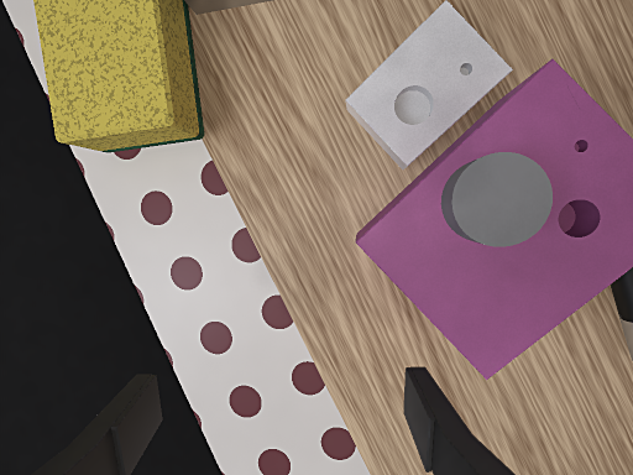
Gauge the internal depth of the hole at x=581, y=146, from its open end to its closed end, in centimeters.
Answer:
0.6
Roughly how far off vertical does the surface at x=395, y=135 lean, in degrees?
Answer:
90
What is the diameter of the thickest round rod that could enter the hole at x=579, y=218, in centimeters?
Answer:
1.6
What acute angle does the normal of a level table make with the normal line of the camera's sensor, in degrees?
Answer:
9
